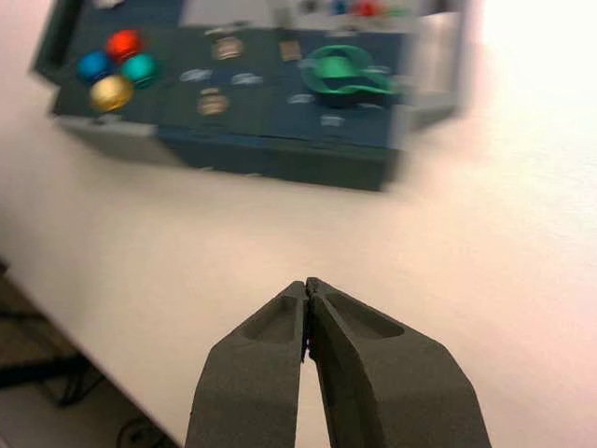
[request] With the gripper fingers opening to 20 mm, is the yellow button at (x=111, y=91) too wide to fit between them?
[reply] Yes
[request] What camera-frame translation would place the yellow button at (x=111, y=91) exactly where the red button at (x=124, y=46) is (left/right, up/down, forward/back)? Use millimetres.
[reply] Right 8 mm, then up 43 mm, then forward 8 mm
